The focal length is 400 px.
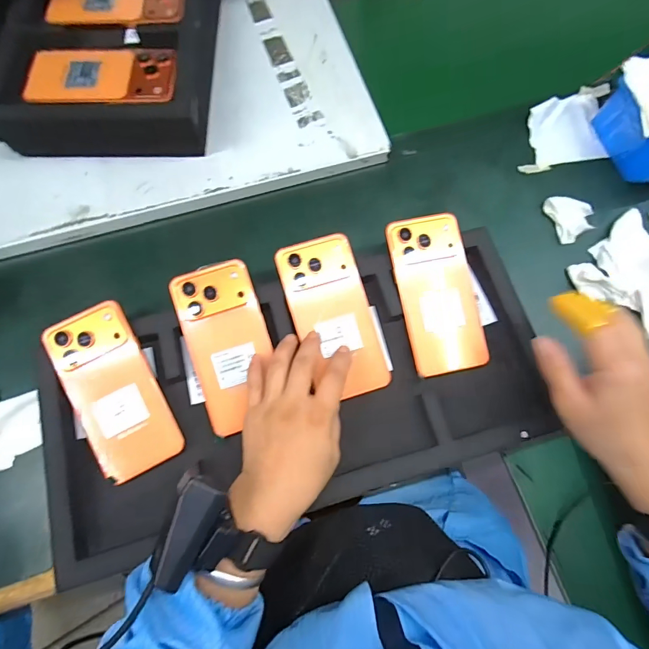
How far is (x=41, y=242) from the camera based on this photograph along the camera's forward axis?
1.412 ft

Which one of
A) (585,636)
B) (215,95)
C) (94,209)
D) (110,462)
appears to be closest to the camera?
(585,636)

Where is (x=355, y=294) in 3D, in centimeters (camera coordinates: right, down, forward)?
(3.1, -3.0, 40.4)

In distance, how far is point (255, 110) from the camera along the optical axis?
493 millimetres

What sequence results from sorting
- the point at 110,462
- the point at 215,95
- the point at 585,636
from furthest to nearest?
the point at 215,95 > the point at 110,462 > the point at 585,636

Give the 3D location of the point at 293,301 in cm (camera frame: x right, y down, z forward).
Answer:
(-3.1, -2.3, 39.9)

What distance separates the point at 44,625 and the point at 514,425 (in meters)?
1.241

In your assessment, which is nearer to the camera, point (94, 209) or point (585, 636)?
point (585, 636)

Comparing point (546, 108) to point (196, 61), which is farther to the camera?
point (546, 108)

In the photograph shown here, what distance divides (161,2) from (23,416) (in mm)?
503

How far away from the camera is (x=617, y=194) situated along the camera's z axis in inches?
18.88

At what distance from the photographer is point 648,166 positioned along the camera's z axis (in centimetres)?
44.7

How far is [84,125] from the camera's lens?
0.436m

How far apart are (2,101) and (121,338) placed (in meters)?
0.286

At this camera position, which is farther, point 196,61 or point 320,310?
point 196,61

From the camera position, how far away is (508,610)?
9.78 inches

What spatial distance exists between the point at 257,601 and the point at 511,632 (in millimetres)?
187

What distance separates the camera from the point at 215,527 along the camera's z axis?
27.7 cm

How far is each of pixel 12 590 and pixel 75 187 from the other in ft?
1.343

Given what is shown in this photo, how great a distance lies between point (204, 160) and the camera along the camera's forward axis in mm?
470

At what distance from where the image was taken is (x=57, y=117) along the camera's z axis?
43.0 cm

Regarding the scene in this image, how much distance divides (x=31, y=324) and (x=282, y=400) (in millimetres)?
309

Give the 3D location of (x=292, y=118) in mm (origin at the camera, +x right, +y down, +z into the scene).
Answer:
(-39, -253, 490)
